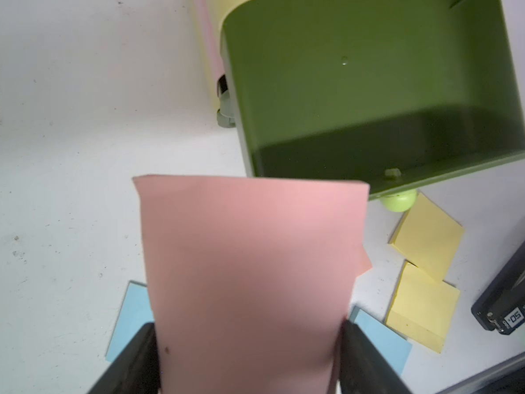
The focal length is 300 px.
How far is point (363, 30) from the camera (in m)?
0.23
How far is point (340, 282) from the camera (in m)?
0.09
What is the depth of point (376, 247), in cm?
37.5
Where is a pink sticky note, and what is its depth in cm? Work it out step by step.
Pixel: (255, 256)
Edge pixels: (151, 306), (348, 306)
Apparent size = 348 - 151 = 197 px
Physical size ~ 5.8 cm
Distance = focal length * physical size / apparent size = 300 * 5.8 / 197 = 8.8 cm
